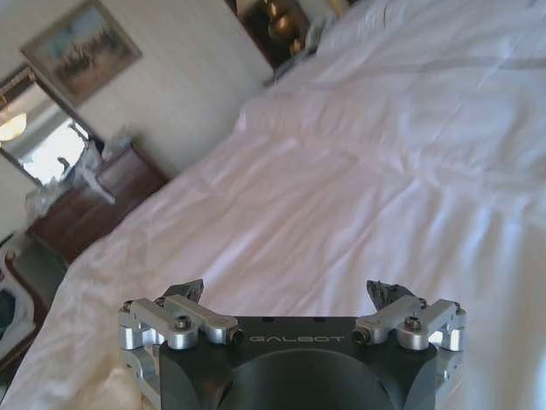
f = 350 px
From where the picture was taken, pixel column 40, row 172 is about 3103mm away.
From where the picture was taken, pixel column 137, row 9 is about 3114mm away.
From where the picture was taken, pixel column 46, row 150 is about 3088mm away.
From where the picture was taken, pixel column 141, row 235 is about 1253mm away.
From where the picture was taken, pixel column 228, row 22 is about 3387mm away.
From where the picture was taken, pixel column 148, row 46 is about 3211mm away.
